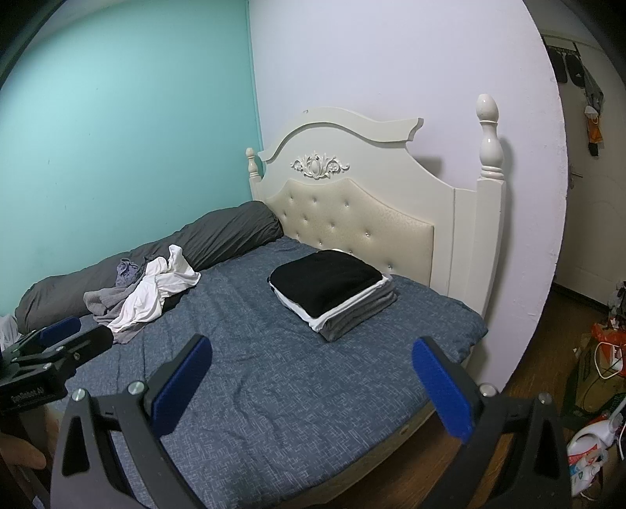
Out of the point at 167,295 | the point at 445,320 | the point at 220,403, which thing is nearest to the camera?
the point at 220,403

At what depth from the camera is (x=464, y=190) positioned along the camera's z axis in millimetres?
500

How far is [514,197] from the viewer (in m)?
0.444

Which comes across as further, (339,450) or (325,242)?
(325,242)

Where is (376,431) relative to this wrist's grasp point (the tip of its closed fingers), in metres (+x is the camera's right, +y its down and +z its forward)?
(0.117, 0.262, 0.225)

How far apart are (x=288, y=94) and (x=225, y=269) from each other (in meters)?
0.997

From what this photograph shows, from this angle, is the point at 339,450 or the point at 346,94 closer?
the point at 339,450

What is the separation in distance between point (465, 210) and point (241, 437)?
0.735 metres

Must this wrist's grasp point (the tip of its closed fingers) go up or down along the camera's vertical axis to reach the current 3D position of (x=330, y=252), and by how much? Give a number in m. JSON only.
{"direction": "up", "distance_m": 0.085}

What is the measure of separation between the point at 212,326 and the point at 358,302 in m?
0.485

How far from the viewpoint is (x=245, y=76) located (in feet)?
4.071

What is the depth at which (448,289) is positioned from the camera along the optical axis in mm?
648

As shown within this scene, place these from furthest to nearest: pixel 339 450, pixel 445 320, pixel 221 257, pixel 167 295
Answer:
pixel 221 257 → pixel 167 295 → pixel 445 320 → pixel 339 450

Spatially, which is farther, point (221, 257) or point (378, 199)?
point (221, 257)

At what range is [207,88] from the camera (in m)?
1.142

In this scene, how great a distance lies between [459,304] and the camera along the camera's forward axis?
59.2cm

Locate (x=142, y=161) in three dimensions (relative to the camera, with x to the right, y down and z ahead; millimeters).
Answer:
(-1024, -641, 1087)

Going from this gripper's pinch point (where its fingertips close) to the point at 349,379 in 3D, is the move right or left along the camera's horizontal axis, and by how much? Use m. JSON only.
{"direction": "right", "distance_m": 0.080}

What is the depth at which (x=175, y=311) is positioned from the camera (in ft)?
2.796

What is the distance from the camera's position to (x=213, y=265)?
1186mm

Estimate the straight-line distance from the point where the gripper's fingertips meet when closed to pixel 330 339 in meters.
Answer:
0.495

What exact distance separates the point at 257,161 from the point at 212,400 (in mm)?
1465

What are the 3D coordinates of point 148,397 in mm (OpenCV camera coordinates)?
(-57, 45, 61)

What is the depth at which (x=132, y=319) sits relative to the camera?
74.4 centimetres

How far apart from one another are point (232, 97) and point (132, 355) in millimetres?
1577

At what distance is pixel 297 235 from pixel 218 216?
1.525 ft

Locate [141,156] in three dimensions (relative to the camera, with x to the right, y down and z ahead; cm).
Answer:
(-103.3, -67.4, 107.0)
